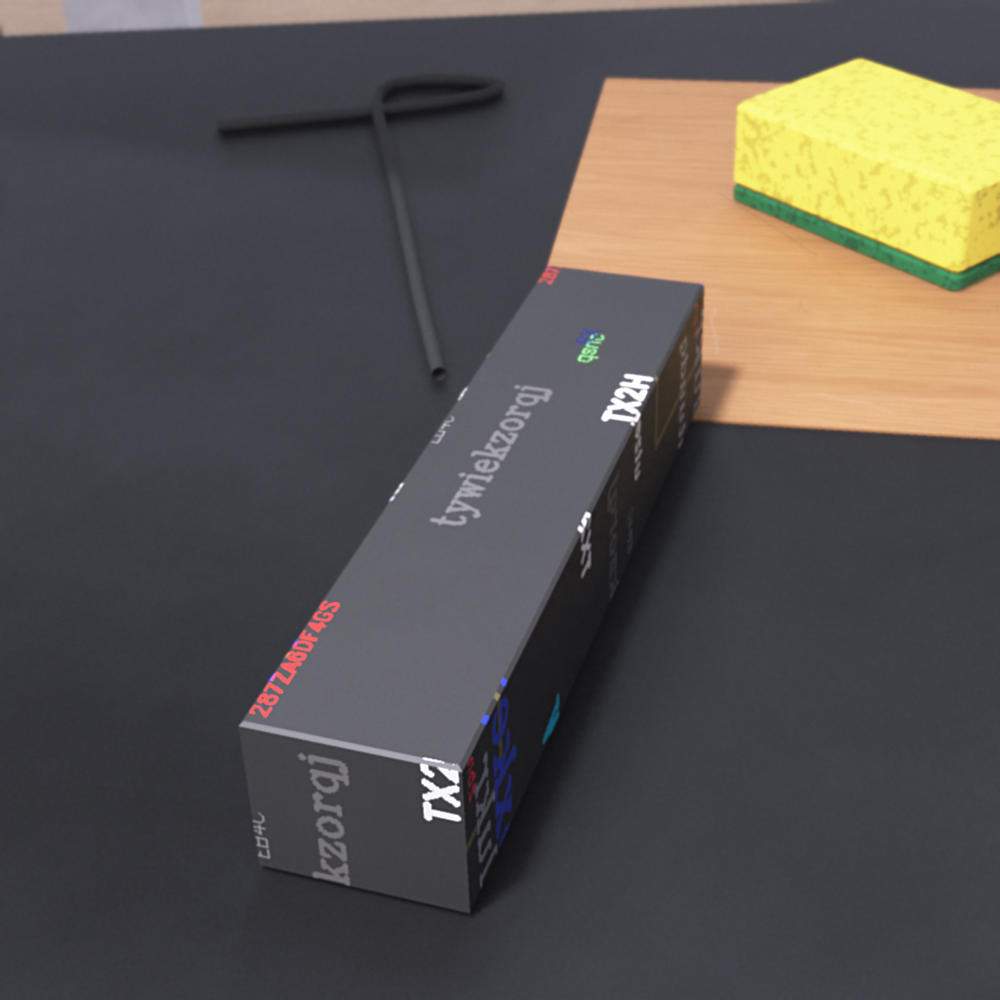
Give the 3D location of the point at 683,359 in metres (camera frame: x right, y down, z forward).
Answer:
(0.049, -0.037, 0.457)

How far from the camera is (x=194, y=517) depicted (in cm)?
45.2

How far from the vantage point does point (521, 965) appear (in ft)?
1.066

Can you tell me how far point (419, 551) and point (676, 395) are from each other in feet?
0.373

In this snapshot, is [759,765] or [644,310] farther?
[644,310]

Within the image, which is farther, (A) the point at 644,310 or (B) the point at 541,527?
(A) the point at 644,310

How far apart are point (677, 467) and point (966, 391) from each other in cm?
9.2

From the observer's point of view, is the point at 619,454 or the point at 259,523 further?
the point at 259,523

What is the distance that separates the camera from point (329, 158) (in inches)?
25.51

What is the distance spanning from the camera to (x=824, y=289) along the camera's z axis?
1.794ft

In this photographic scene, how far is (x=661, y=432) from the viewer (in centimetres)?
44.3

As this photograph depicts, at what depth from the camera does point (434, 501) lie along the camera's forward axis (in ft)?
1.263

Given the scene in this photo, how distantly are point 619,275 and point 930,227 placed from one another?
12.2cm

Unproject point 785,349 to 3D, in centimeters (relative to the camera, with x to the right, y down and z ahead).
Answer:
(8.5, -4.5, 51.6)

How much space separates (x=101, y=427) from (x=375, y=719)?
0.199 meters

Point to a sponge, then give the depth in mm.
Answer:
(879,169), 545 mm

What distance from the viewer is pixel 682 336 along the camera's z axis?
45.0 cm

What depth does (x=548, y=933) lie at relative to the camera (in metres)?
0.331
